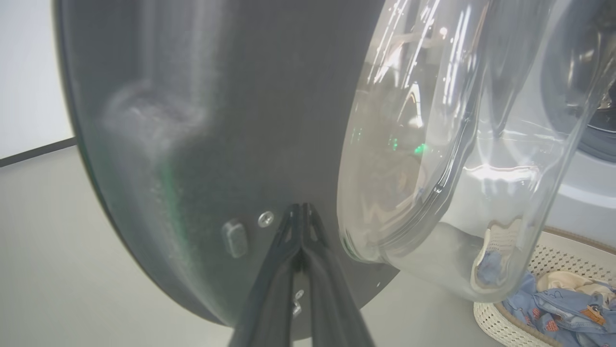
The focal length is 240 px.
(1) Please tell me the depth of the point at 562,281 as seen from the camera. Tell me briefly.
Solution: Depth: 442 millimeters.
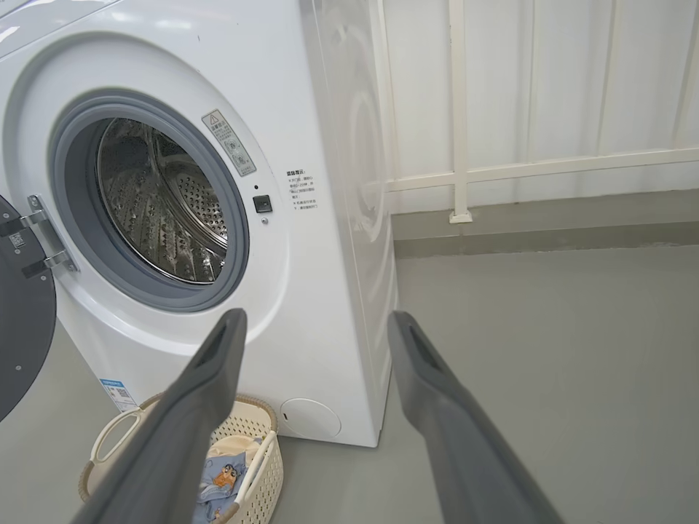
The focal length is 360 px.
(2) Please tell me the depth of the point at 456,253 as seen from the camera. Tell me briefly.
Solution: Depth: 1204 millimeters.
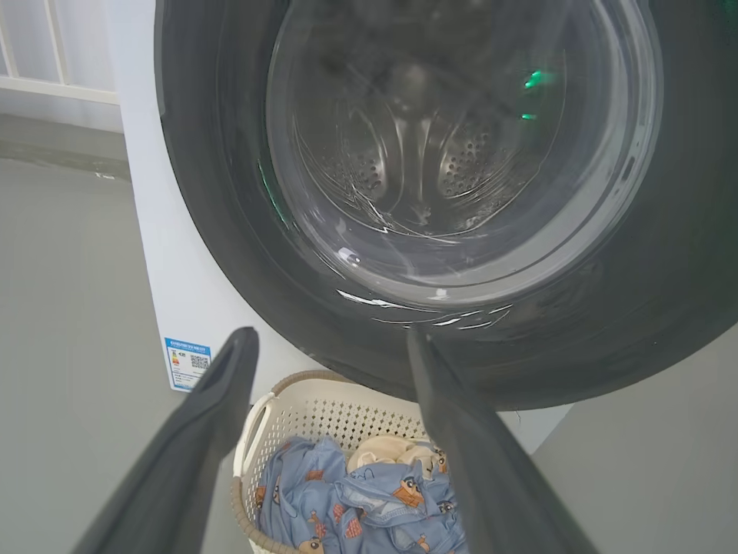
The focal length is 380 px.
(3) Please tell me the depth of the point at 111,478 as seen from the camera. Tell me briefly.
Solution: Depth: 476 millimeters.
